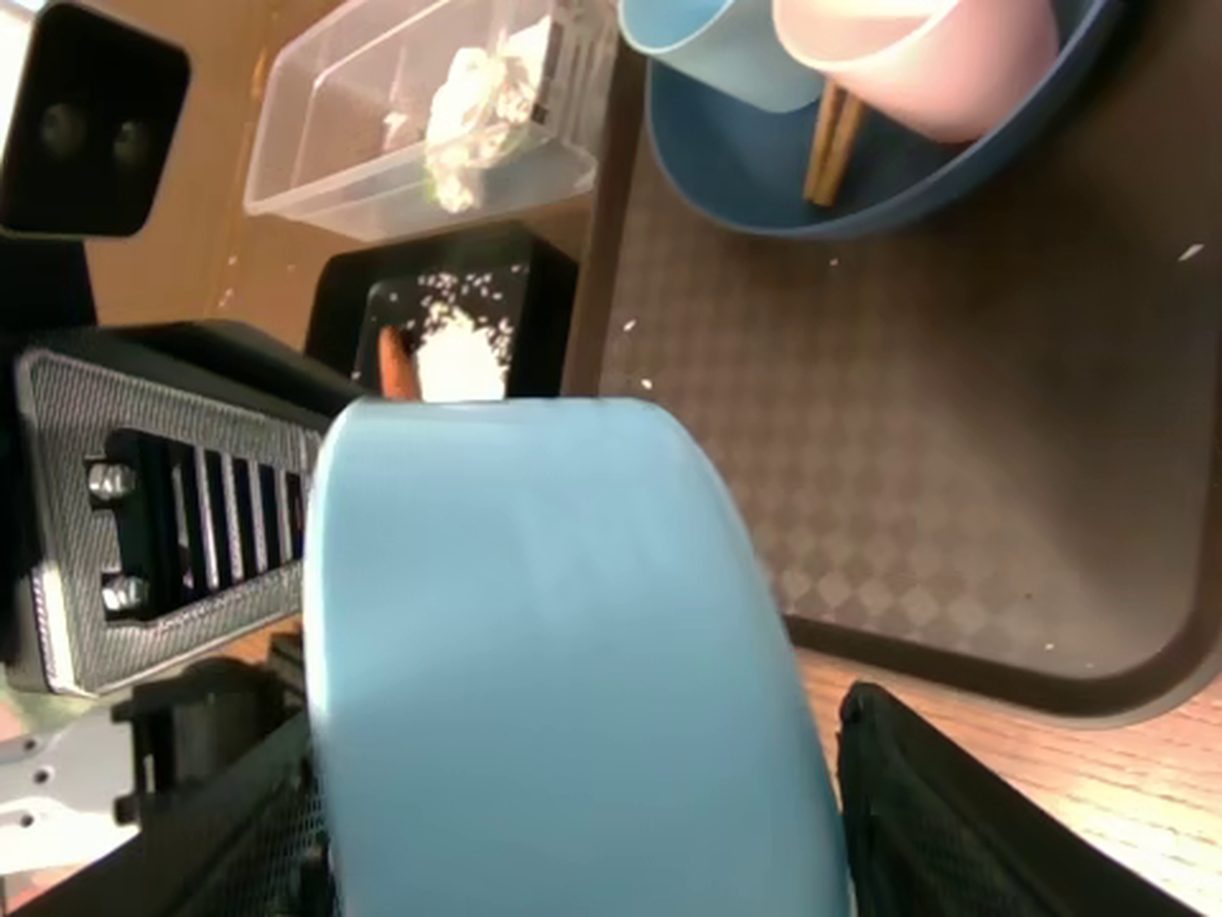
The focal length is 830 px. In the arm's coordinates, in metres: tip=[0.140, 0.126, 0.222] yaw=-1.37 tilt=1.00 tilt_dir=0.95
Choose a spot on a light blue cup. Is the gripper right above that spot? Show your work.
Light blue cup: pixel (566, 737)
Spot straight below the gripper: (1131, 693)
Error right in the picture ≈ 0.014 m, after correcting for the viewing angle (in raw pixels, the point is left of the landing spot)
Error up in the picture ≈ 0.004 m
Picture right, in the arm's axes = (cos(yaw), sin(yaw)) = (cos(-1.37), sin(-1.37)) = (0.199, -0.980)
Picture up, in the arm's axes = (-sin(yaw), cos(yaw)) = (0.980, 0.199)
Move = error right · picture right + error up · picture up = 0.014 · (0.199, -0.980) + 0.004 · (0.980, 0.199) = (0.007, -0.013) m
Goal = tip + move = (0.140, 0.126) + (0.007, -0.013) = (0.147, 0.113) m
Distance to move = √(0.007² + (-0.013)²) = 0.015 m
Lined up (within 0.02 m)? 0.015 < 0.02, so yes
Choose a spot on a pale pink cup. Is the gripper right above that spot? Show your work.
Pale pink cup: pixel (943, 62)
Spot straight below the gripper: (1131, 693)
Error right in the picture ≈ -0.013 m
Error up in the picture ≈ 0.192 m
Picture right, in the arm's axes = (cos(yaw), sin(yaw)) = (cos(-1.37), sin(-1.37)) = (0.199, -0.980)
Picture up, in the arm's axes = (-sin(yaw), cos(yaw)) = (0.980, 0.199)
Move = error right · picture right + error up · picture up = -0.013 · (0.199, -0.980) + 0.192 · (0.980, 0.199) = (0.186, 0.051) m
Goal = tip + move = (0.140, 0.126) + (0.186, 0.051) = (0.326, 0.177) m
Distance to move = √(0.186² + 0.051²) = 0.193 m
Lined up (within 0.02 m)? 0.193 ≥ 0.02, so no
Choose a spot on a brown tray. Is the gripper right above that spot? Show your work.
Brown tray: pixel (966, 390)
Spot straight below the gripper: (1131, 693)
Error right in the picture ≈ -0.043 m
Error up in the picture ≈ 0.106 m
Picture right, in the arm's axes = (cos(yaw), sin(yaw)) = (cos(-1.37), sin(-1.37)) = (0.199, -0.980)
Picture up, in the arm's axes = (-sin(yaw), cos(yaw)) = (0.980, 0.199)
Move = error right · picture right + error up · picture up = -0.043 · (0.199, -0.980) + 0.106 · (0.980, 0.199) = (0.095, 0.063) m
Goal = tip + move = (0.140, 0.126) + (0.095, 0.063) = (0.235, 0.189) m
Distance to move = √(0.095² + 0.063²) = 0.114 m
Lined up (within 0.02 m)? 0.114 ≥ 0.02, so no
